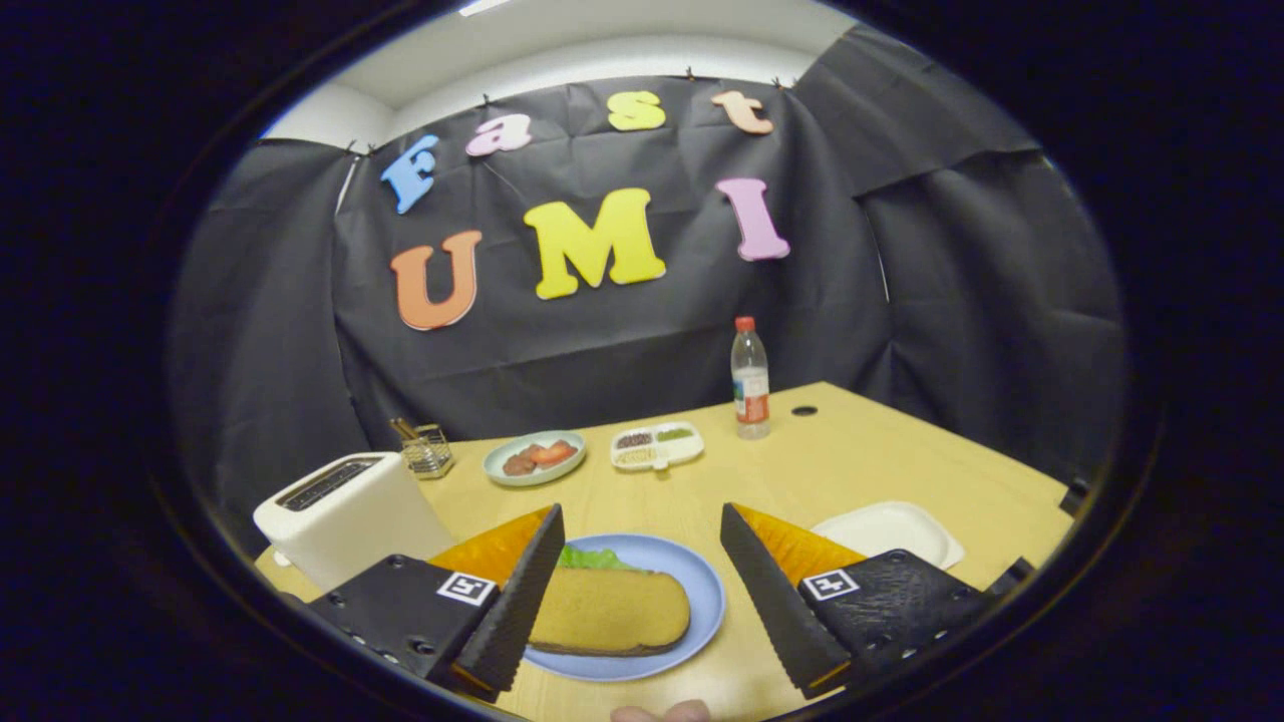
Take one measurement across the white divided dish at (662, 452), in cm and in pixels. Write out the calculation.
True span ≈ 16.4 cm
Opposite edges: (611, 455), (701, 439)
Apparent span = sqrt((701 - 611)^2 + (455 - 439)^2) = 91 px
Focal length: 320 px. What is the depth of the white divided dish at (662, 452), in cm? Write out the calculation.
Depth = focal length * true span / apparent span = 320 * 16.4 / 91 = 57.7 cm
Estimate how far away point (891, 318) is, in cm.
83.0
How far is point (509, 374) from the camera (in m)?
0.83
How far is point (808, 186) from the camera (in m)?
0.79
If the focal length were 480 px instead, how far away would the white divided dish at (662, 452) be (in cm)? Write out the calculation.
Depth = focal length * true span / apparent span = 480 * 16.4 / 91 = 86.5 cm
